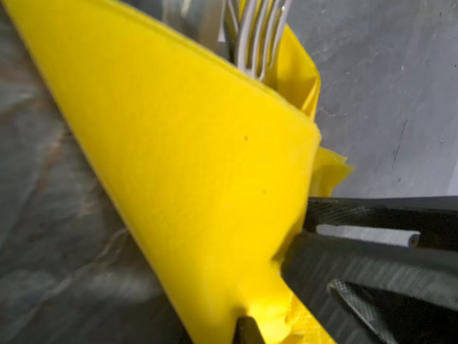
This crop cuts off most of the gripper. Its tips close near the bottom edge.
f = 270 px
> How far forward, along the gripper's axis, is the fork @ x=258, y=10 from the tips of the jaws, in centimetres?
About 2.6 cm along the axis.
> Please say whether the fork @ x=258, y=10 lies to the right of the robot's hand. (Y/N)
Y
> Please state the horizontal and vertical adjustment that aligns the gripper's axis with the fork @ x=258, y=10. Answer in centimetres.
Go 1.4 cm to the right and 9.4 cm up.
